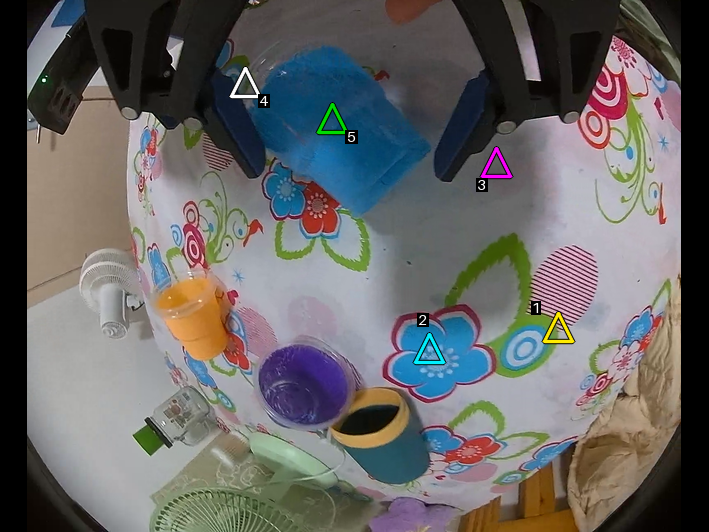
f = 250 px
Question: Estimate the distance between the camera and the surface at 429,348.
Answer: 16.6cm

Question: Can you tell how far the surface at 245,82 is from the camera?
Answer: 16.4cm

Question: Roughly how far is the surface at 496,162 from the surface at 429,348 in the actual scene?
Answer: 13.3cm

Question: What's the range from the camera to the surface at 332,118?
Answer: 10.1cm

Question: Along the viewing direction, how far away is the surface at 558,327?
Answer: 12.5cm

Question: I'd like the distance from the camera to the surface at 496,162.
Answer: 12.1cm

